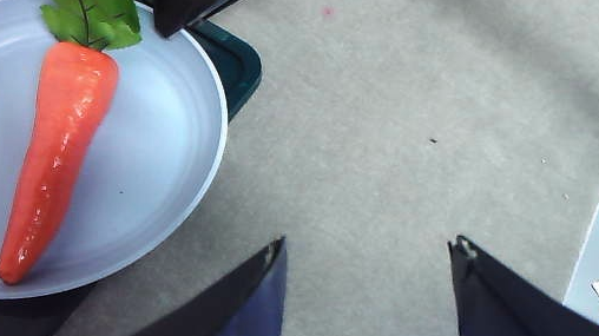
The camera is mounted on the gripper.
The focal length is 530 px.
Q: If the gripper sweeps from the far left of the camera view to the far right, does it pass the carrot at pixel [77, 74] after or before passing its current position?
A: Before
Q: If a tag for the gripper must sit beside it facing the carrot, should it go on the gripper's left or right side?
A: Left
